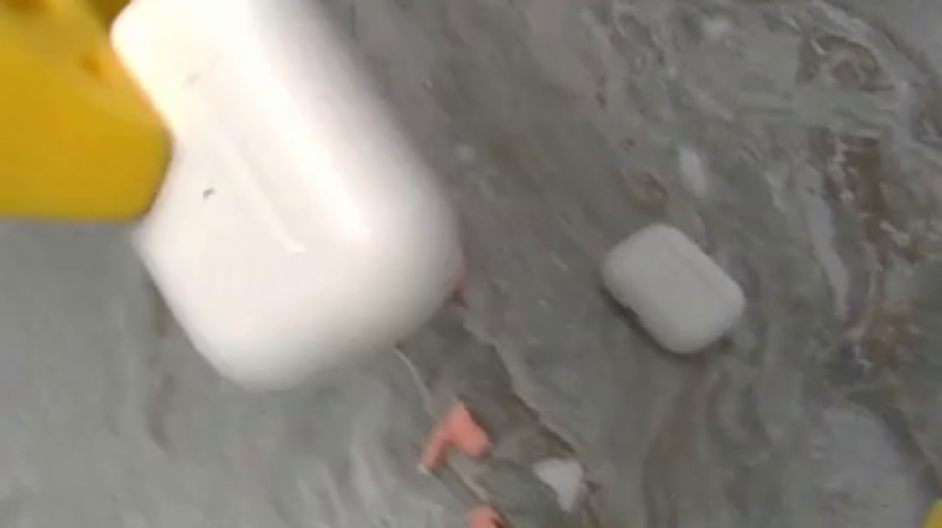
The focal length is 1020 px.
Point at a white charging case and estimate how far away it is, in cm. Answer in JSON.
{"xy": [300, 235], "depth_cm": 12.9}
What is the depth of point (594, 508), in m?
0.395
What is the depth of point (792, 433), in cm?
41.2
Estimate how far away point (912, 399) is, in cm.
41.9
